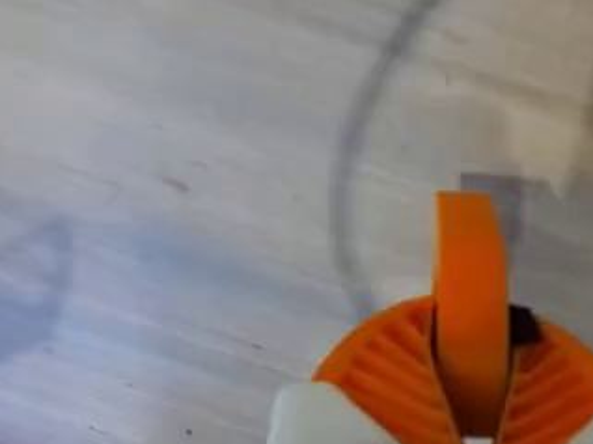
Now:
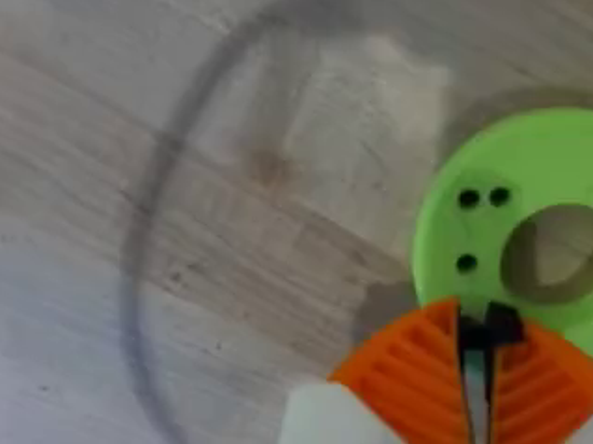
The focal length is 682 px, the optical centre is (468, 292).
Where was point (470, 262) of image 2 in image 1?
moved
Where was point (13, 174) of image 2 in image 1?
out of view
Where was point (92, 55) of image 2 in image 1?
out of view
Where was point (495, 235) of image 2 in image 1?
moved
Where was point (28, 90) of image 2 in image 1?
out of view
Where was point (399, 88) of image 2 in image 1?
out of view
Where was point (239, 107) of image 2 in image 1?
out of view
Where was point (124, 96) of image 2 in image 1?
out of view
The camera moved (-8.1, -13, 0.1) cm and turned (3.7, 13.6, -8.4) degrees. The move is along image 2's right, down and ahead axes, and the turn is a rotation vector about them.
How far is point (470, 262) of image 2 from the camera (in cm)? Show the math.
Same point in image 1: it moved, so can't triangulate
Estimated depth ≈ 20.5 cm
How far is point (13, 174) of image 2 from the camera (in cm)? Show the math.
Same point in image 1: out of view, so can't triangulate
Estimated depth ≈ 20.1 cm
